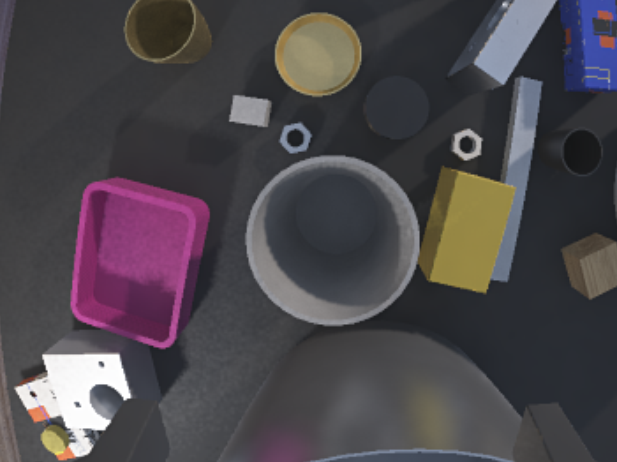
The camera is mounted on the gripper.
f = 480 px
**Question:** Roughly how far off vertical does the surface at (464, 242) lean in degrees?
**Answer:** 90°

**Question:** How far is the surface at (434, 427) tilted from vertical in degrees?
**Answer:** 2°

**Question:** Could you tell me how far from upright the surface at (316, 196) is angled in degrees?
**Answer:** 89°

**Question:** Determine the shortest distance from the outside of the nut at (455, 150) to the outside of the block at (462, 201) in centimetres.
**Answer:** 0.8cm

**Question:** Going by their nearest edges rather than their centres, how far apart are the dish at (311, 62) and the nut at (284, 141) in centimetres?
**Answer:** 1.9cm

